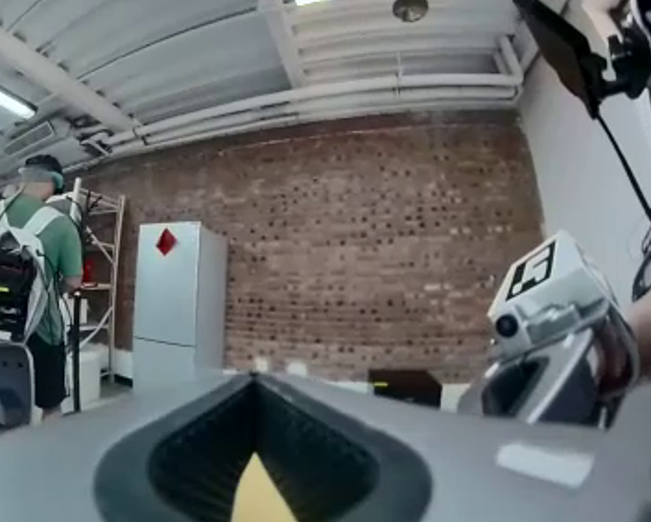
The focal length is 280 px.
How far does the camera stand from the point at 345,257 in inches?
85.32

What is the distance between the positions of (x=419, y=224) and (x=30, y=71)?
3.286 meters

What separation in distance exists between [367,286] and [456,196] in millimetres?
979

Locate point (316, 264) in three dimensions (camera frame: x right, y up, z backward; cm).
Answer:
(-6.9, -2.9, -217.8)

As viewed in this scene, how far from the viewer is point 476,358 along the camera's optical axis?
2041 mm

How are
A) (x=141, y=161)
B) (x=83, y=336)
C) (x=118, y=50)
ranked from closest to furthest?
(x=118, y=50), (x=83, y=336), (x=141, y=161)

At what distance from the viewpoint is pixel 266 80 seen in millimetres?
2108

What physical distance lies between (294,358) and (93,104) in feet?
9.463

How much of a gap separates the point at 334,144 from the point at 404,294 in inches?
51.53

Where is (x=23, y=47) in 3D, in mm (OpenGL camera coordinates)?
(-2118, 1606, -888)

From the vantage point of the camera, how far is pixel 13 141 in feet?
5.605

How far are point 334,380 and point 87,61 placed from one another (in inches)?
128.89

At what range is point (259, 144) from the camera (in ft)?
7.527

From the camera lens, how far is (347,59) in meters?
1.984

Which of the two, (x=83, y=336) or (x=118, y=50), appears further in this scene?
(x=83, y=336)

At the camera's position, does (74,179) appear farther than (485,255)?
Yes

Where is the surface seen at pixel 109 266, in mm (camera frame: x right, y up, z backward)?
(-2168, -102, -2273)

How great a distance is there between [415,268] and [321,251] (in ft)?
2.338

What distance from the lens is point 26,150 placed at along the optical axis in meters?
1.817

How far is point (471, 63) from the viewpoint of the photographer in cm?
205.2

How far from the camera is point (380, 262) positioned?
214.6 centimetres

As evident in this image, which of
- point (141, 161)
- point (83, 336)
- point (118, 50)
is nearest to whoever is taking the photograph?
point (118, 50)
